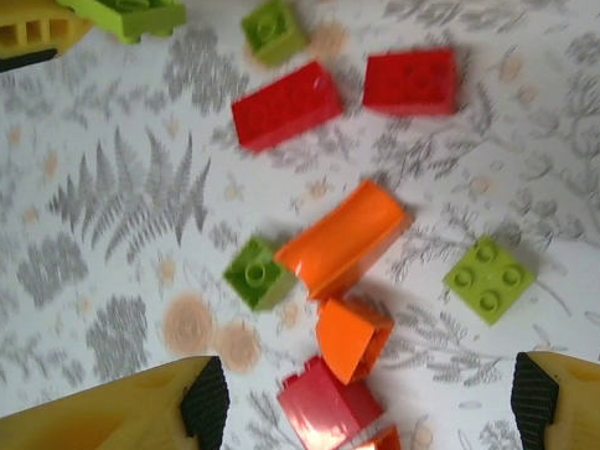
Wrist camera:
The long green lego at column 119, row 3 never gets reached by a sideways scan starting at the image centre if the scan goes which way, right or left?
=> Right
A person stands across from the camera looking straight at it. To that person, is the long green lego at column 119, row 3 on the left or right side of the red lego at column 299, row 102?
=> Right
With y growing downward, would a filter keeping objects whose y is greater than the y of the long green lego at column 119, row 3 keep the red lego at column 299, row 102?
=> Yes
